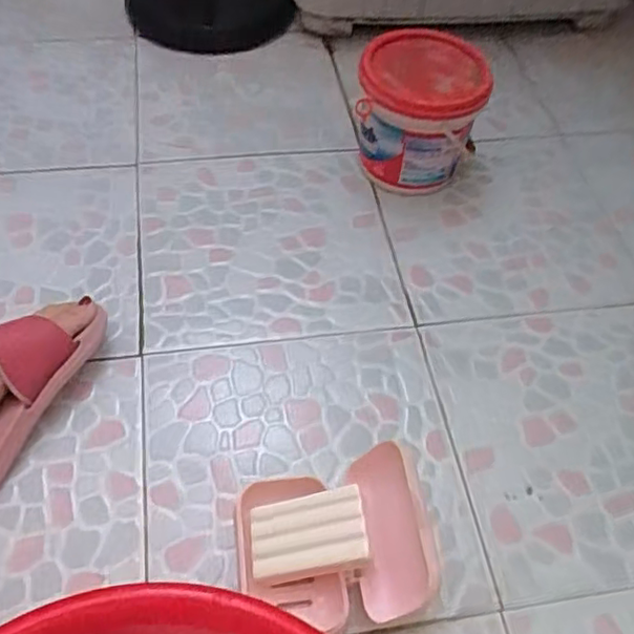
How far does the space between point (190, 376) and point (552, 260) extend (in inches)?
17.53

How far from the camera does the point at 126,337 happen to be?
68.3 centimetres

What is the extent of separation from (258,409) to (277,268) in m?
0.18

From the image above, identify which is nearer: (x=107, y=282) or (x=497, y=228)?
(x=107, y=282)

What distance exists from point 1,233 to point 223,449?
36.7 centimetres

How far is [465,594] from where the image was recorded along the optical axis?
1.823ft

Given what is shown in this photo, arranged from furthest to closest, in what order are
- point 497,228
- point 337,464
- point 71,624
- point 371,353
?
point 497,228
point 371,353
point 337,464
point 71,624

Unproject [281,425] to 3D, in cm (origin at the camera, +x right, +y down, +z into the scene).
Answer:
(-3.4, 10.6, 64.1)

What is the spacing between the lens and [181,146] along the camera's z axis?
851 millimetres

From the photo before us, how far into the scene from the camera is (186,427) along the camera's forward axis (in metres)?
0.63

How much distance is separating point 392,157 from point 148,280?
32.0 centimetres

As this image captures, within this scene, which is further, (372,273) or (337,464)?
(372,273)

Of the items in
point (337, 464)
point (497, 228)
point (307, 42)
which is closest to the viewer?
point (337, 464)

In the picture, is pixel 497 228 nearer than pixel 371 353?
No

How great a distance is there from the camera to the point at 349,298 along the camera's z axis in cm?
73.4

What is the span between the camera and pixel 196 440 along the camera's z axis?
62.8cm

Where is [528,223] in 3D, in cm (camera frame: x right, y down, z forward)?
(26.3, -11.7, 81.4)

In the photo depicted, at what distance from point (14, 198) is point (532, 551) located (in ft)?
2.24

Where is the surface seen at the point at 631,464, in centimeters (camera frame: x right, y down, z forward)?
(30.3, 14.2, 62.9)

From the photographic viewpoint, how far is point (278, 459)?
0.62m

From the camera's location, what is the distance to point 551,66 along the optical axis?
3.156 feet

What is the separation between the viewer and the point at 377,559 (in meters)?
0.52

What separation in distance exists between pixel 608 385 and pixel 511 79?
1.625 feet
